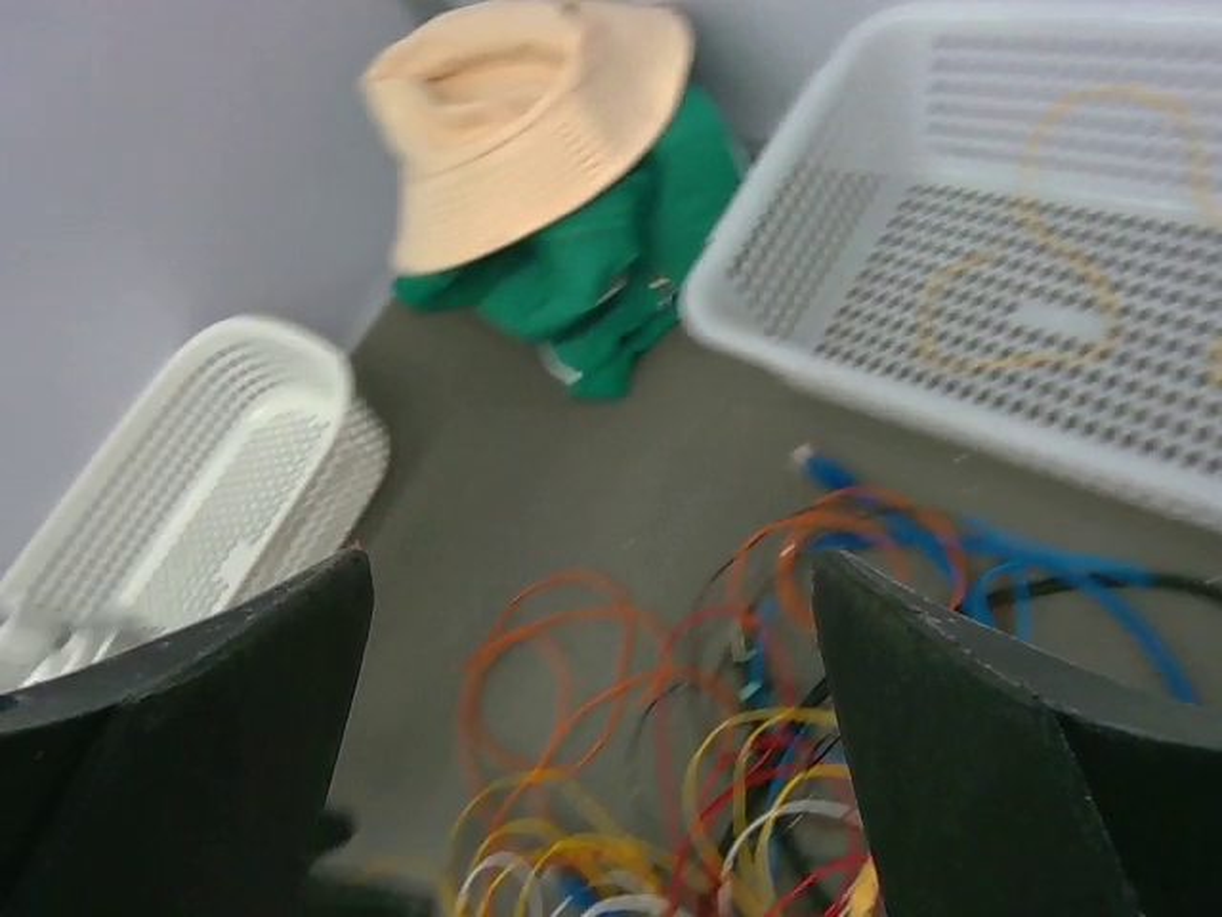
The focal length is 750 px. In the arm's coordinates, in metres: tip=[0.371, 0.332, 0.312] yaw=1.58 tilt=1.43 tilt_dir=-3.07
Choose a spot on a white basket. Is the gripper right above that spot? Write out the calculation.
White basket: pixel (881, 266)
Going straight down, the gripper lands at: (803, 778)
Offset right in the picture ≈ 0.095 m
Offset up in the picture ≈ 0.318 m
Picture right, in the arm's axes = (cos(yaw), sin(yaw)) = (cos(1.58), sin(1.58)) = (-0.009, 1.000)
Picture up, in the arm's axes = (-sin(yaw), cos(yaw)) = (-1.000, -0.009)
Move = offset right × picture right + offset up × picture up = 0.095 × (-0.009, 1.000) + 0.318 × (-1.000, -0.009) = (-0.319, 0.092) m
Goal = tip + move = (0.371, 0.332) + (-0.319, 0.092) = (0.052, 0.424) m
Distance to move = √((-0.319)² + 0.092²) = 0.332 m
Lined up (within 0.02 m)? 0.332 ≥ 0.02, so no
